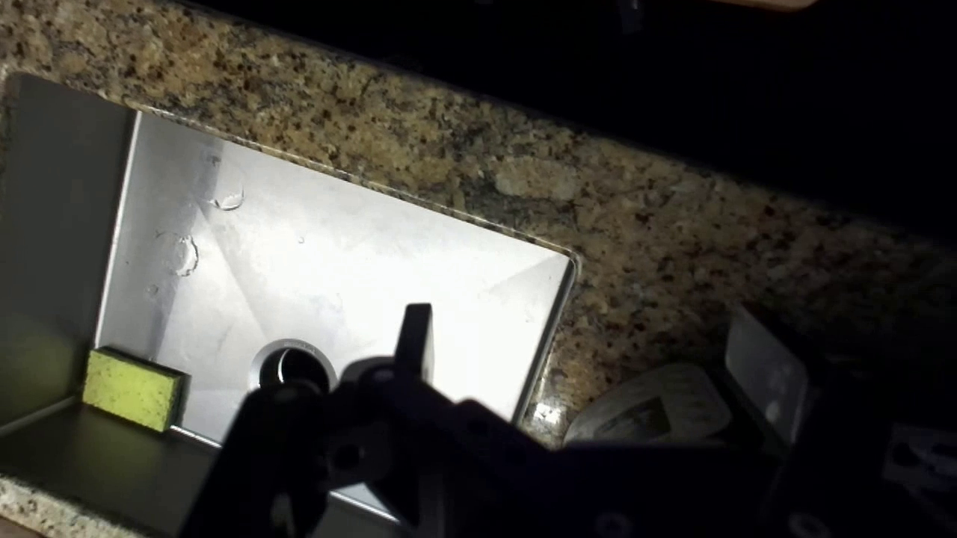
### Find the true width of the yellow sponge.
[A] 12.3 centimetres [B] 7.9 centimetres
[B]

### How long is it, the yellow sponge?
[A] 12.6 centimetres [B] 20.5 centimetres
[A]

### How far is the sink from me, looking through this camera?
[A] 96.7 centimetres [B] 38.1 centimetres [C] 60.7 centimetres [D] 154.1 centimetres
[C]

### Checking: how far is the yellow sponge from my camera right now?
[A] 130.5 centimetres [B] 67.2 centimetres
[B]

